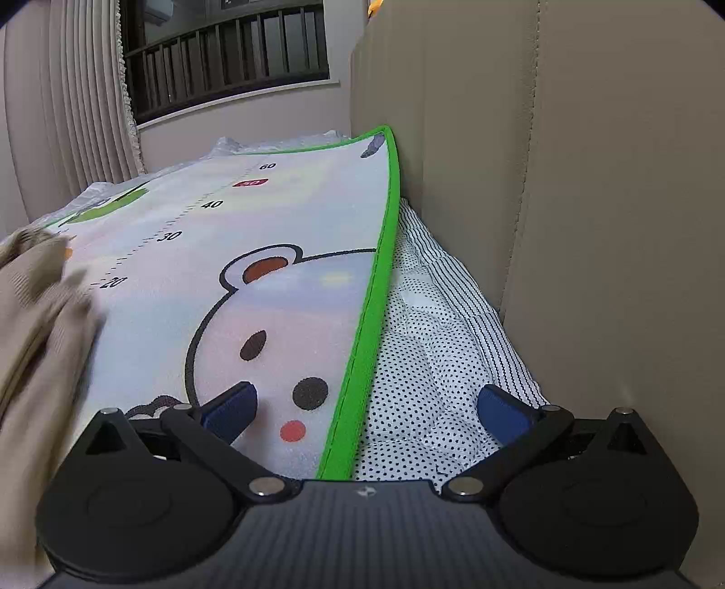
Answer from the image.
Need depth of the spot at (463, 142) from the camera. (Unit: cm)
Roughly 21.7 cm
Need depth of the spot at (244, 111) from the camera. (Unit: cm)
Roughly 160.5 cm
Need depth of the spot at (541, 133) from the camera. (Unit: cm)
Roughly 13.0 cm
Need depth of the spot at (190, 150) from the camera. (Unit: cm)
Roughly 166.2 cm
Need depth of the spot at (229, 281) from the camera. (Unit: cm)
Roughly 22.1 cm
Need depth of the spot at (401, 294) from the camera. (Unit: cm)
Roughly 18.9 cm
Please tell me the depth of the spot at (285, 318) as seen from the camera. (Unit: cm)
Roughly 17.9 cm
